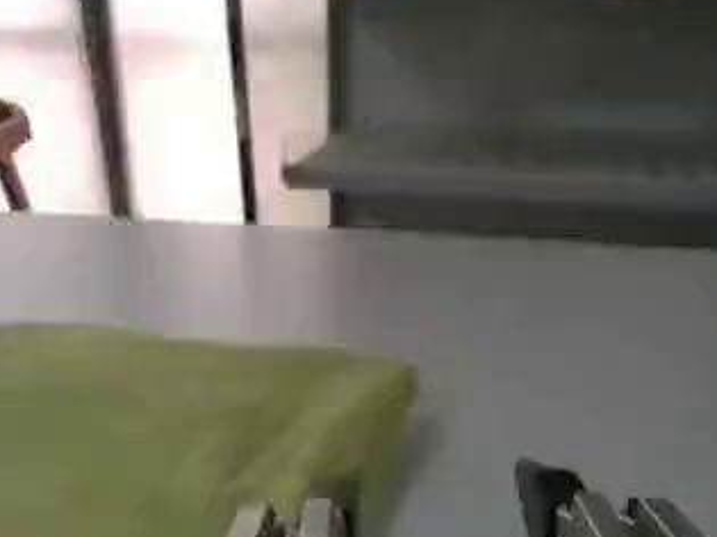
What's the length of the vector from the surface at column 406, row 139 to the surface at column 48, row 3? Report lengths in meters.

~1.12 m

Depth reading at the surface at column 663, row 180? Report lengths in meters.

~1.11 m

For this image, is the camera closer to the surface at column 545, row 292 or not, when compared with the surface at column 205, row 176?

yes

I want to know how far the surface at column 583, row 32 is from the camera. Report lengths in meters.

~1.41 m

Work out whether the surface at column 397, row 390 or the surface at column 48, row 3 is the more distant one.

the surface at column 48, row 3

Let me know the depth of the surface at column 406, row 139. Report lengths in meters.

~1.41 m

